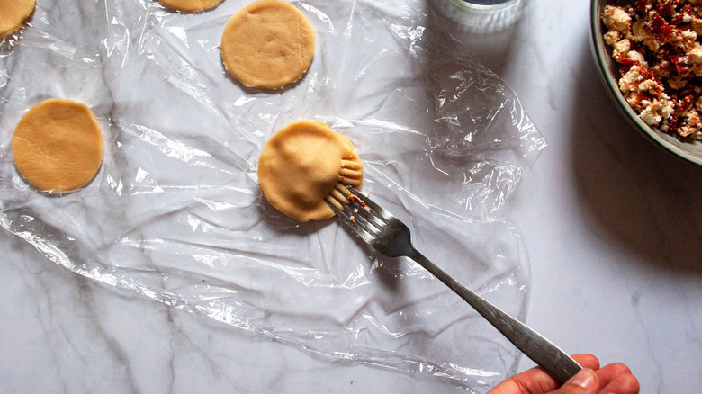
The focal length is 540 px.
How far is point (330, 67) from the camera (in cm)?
36.1
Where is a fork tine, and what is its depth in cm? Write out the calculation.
Pixel: (348, 217)
Endpoints: (328, 195), (371, 241)
Size in the image = √((371 - 328)² + (241 - 195)²) = 63 px
Actual size ≈ 4.0 cm
Depth = focal length × actual size / size in the image = 540 × 4.0 / 63 = 34.3 cm
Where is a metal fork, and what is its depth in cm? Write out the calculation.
Pixel: (402, 246)
Endpoints: (332, 192), (575, 373)
Size in the image = √((575 - 332)² + (373 - 192)²) = 303 px
Actual size ≈ 19.2 cm
Depth = focal length × actual size / size in the image = 540 × 19.2 / 303 = 34.2 cm
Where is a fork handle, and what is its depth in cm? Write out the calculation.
Pixel: (509, 327)
Endpoints: (414, 254), (574, 374)
Size in the image = √((574 - 414)² + (374 - 254)²) = 200 px
Actual size ≈ 11.8 cm
Depth = focal length × actual size / size in the image = 540 × 11.8 / 200 = 31.9 cm
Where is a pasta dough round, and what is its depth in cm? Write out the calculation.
Pixel: (307, 169)
Endpoints: (265, 197), (348, 140)
Size in the image = √((348 - 265)² + (197 - 140)²) = 101 px
Actual size ≈ 6.5 cm
Depth = focal length × actual size / size in the image = 540 × 6.5 / 101 = 34.8 cm
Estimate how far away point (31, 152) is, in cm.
35.3
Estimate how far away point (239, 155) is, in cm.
35.9
